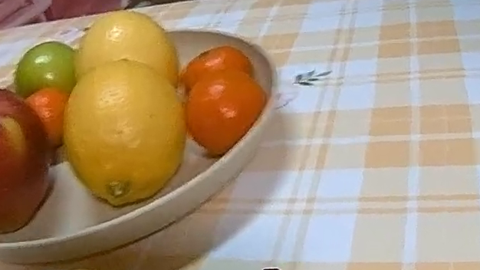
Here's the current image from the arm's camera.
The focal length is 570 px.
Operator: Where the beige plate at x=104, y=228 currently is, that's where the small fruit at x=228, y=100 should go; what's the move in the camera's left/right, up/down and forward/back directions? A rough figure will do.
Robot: 2 inches to the left, 2 inches down, 2 inches back
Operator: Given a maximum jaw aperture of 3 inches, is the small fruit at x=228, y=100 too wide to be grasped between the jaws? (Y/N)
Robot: N
